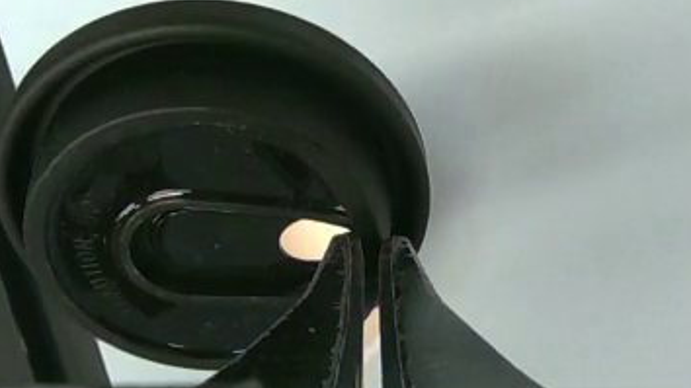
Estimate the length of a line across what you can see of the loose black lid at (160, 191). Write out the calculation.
Physical span ~ 8.4 cm
Edge pixels: (32, 268), (374, 64)
Span in pixels = sqrt((374 - 32)**2 + (268 - 64)**2) = 398 px
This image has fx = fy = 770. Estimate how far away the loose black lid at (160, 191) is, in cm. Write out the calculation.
Depth = focal length * physical span / span in pixels = 770 * 8.4 / 398 = 16.3 cm
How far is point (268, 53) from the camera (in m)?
0.15
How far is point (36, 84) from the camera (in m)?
0.15
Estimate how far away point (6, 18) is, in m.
0.43
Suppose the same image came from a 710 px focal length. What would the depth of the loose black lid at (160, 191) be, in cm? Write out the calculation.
Depth = focal length * physical span / span in pixels = 710 * 8.4 / 398 = 15.0 cm
